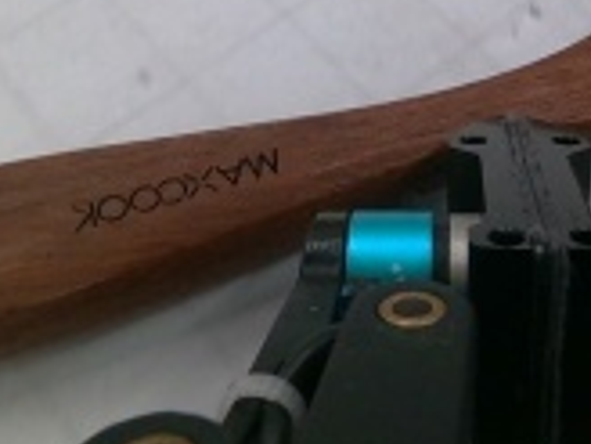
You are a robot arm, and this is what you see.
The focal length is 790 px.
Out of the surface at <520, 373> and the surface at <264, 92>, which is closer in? The surface at <520, 373>
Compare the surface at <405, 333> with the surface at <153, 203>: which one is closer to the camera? The surface at <405, 333>
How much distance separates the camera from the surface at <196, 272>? 9.1 cm
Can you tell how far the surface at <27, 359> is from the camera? 10.9 cm
